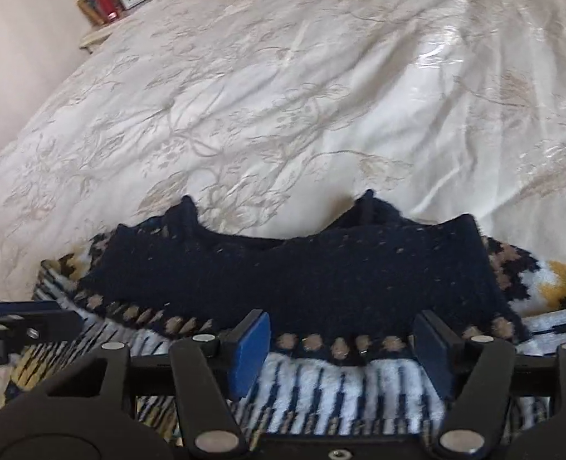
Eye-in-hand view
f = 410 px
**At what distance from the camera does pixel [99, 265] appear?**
Estimated at 31.6 cm.

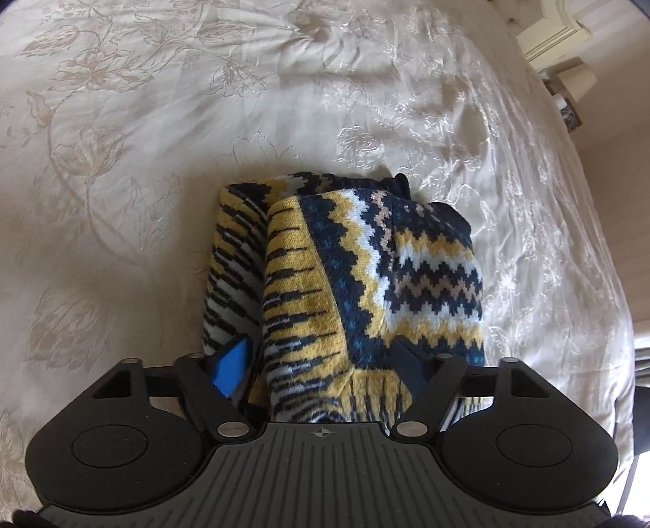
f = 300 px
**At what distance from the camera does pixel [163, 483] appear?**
Estimated at 4.1 cm.

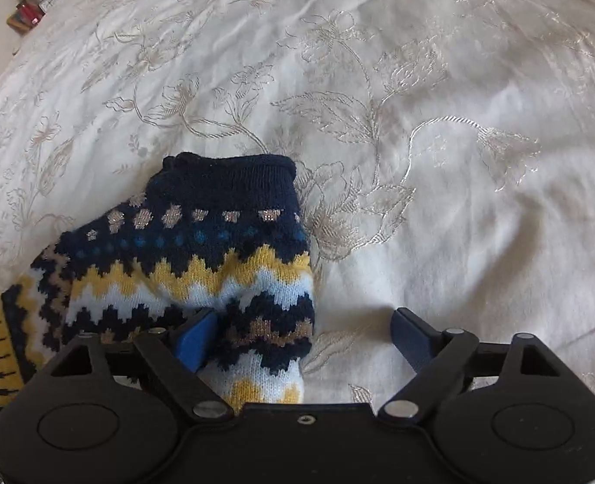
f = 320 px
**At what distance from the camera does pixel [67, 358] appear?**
Estimated at 7.0 cm.

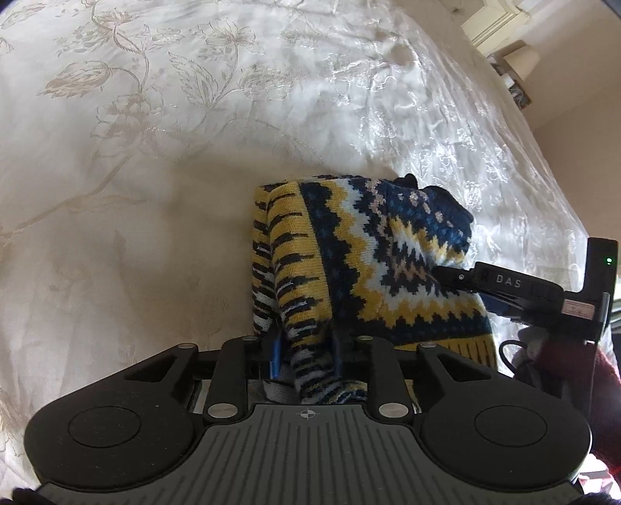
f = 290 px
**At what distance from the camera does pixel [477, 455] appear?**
Estimated at 4.1 cm.

